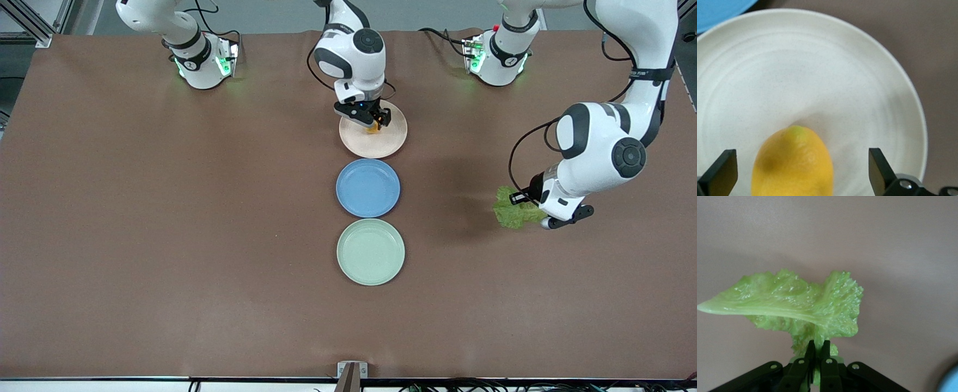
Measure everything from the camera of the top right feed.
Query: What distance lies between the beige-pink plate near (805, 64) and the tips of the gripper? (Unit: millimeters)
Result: Something like 68 millimeters.
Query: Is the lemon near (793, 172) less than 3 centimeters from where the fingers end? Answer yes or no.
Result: yes
